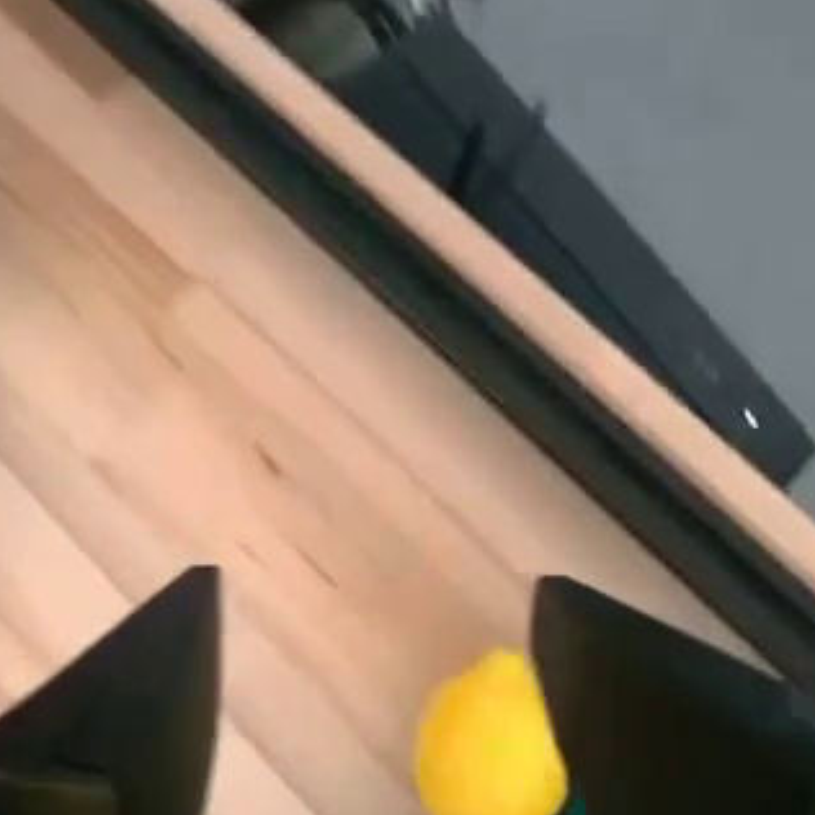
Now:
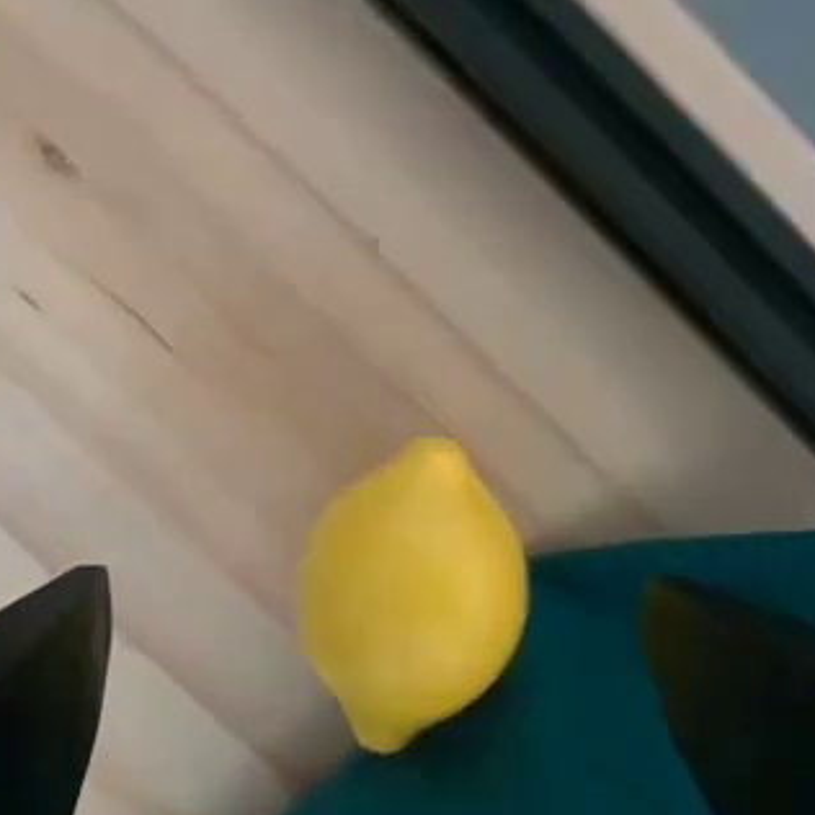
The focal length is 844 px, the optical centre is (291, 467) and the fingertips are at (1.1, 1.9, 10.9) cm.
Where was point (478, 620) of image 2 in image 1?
[536, 774]
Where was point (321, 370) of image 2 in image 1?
[427, 600]
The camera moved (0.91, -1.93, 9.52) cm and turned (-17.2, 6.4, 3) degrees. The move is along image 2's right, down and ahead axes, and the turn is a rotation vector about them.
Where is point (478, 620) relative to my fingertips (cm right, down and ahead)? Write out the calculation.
In image 1: (536, 774)
Lens distortion: small
With the camera's turn undone = (536, 774) rotated by (17.2, -6.4, -3) degrees = (433, 494)
Disparity in y = 494 − 620 = -126 px
Pixels from centre = 494 − 467 = 27 px
Depth = (focal length × move down − pixels from centre × move ahead) / disparity = (844 × (-1.93) − 27 × 9.52) / (-126) = (-1628.92 − 257.04) / (-126) = -1885.96 / (-126) = 15.0 cm
Right of the camera = (x − centre x) × depth / focal length = (478 − 291) × 15.0 / 844 = 3.3 cm
Down from the camera = (y − centre y) × depth / focal length = (620 − 467) × 15.0 / 844 = 2.7 cm
Offset = (right, down, depth) − fingertips = (3.3, 2.7, 15.0) − (1.1, 1.9, 10.9) = (2.2, 0.8, 4.1) cm
If I closed now, would that point be between the fingertips? no
